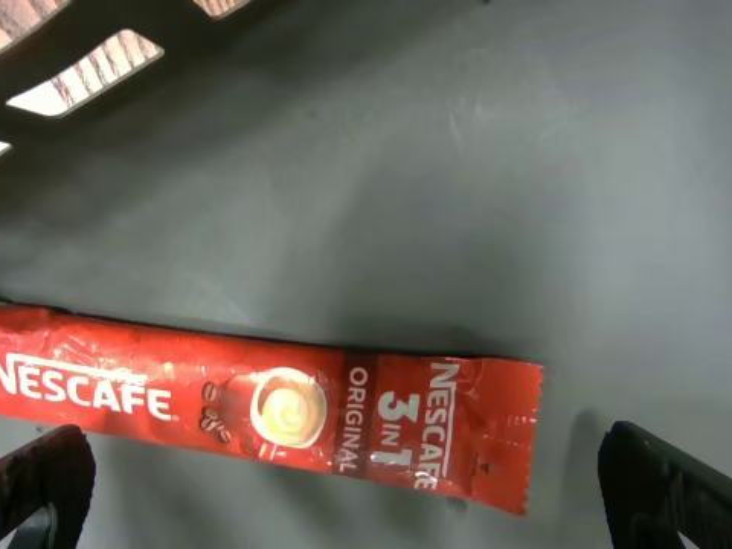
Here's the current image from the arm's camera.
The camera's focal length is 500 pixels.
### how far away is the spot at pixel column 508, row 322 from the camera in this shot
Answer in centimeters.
That's 11.7 centimeters.

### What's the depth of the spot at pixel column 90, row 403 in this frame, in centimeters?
About 11.5 centimeters from the camera.

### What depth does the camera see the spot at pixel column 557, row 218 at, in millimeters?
Close to 112 millimeters.

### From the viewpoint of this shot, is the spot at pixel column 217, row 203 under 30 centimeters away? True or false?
true

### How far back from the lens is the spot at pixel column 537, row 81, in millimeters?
Around 109 millimeters.

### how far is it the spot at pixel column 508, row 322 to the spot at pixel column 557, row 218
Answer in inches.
About 1.0 inches apart.

